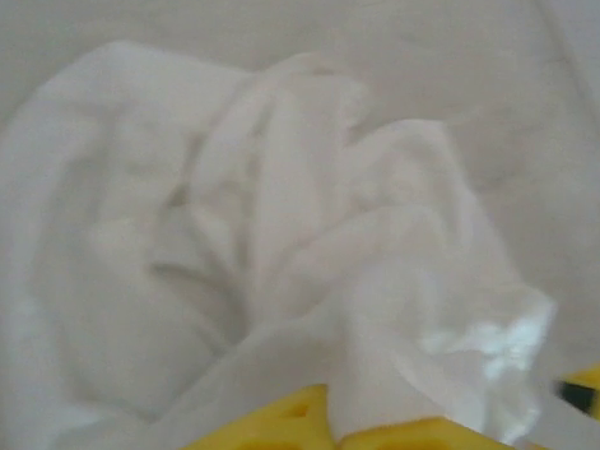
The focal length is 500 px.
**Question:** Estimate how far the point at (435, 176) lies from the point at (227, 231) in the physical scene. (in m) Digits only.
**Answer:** 0.199

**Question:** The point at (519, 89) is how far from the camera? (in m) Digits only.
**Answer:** 0.494

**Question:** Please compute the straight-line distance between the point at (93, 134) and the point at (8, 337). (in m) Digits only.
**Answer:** 0.124

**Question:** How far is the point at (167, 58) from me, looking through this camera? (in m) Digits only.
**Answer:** 0.346

